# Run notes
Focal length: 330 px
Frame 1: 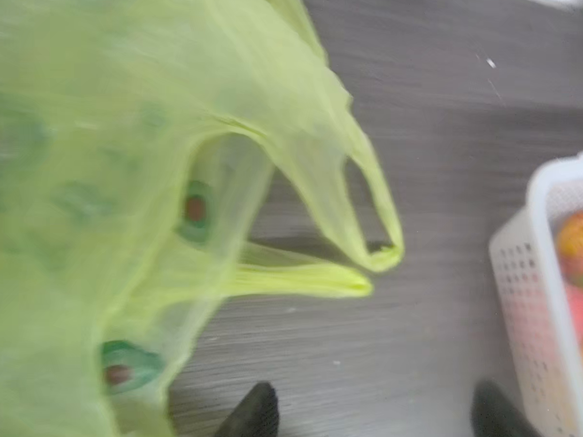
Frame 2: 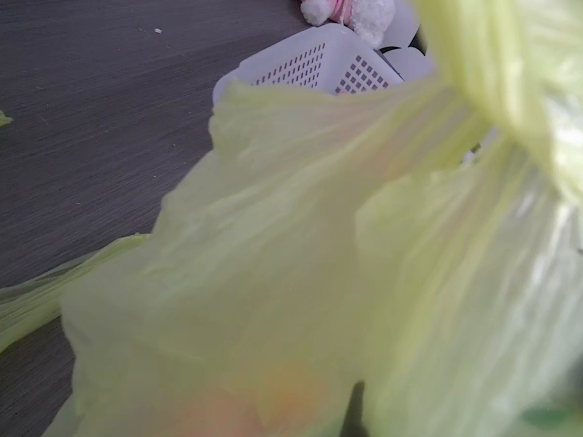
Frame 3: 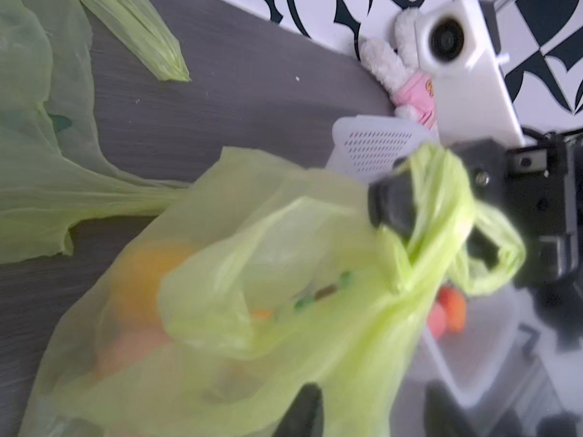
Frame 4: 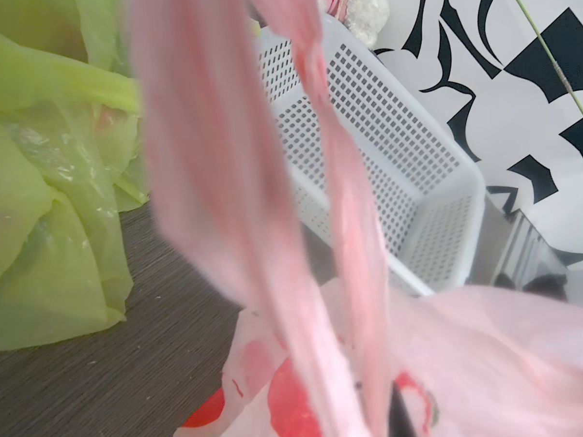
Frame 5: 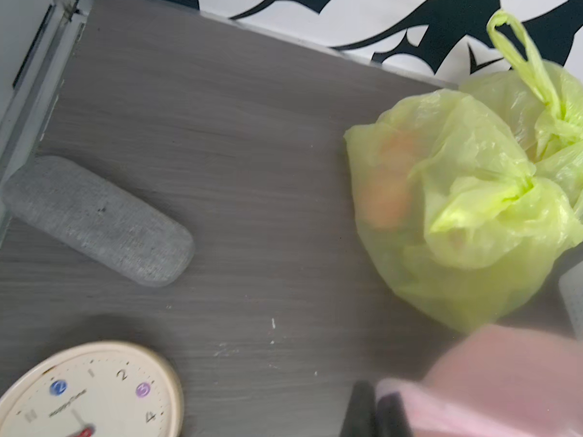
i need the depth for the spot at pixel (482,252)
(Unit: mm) 235 millimeters
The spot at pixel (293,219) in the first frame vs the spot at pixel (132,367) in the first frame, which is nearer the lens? the spot at pixel (132,367) in the first frame
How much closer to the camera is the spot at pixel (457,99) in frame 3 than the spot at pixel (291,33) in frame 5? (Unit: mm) 333 millimeters
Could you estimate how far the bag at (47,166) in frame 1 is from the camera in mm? 243 millimeters
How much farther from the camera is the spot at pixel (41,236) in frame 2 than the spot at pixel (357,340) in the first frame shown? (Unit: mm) 73 millimeters
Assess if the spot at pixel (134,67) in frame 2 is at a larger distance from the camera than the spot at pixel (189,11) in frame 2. no
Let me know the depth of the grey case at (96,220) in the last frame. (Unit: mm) 343 millimeters
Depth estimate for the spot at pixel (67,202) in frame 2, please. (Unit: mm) 348 millimeters
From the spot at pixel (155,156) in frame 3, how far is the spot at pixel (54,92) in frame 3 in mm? 89 millimeters
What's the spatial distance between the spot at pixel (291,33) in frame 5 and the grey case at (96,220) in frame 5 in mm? 354 millimeters
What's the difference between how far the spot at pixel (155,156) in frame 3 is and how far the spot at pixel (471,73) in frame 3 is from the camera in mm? 210 millimeters
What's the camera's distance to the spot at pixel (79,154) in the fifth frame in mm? 398 millimeters
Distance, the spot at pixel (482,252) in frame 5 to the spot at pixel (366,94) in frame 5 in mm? 323 millimeters
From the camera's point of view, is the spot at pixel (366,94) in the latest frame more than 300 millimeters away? yes
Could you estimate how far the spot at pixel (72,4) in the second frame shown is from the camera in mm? 449 millimeters
